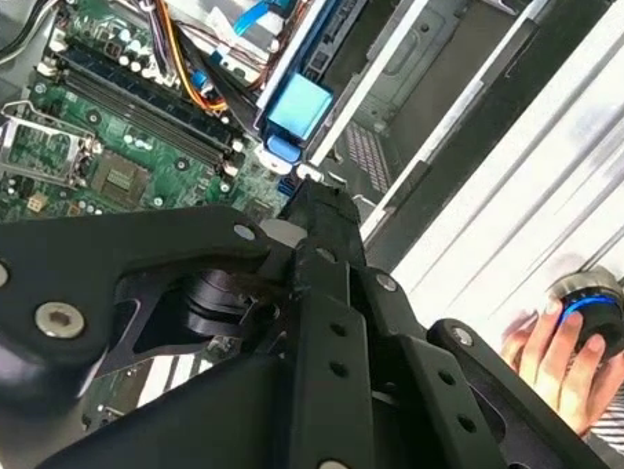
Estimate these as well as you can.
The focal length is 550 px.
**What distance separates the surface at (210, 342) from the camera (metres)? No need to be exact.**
0.11 metres.

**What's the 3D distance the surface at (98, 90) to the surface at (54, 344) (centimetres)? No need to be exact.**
Estimated: 37 centimetres.

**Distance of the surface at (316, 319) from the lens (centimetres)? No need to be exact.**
Close to 9 centimetres.

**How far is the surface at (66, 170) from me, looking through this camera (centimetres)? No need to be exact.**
43 centimetres, roughly.

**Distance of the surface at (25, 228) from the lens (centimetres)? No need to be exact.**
Approximately 8 centimetres.

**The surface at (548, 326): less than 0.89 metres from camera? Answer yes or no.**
Yes.

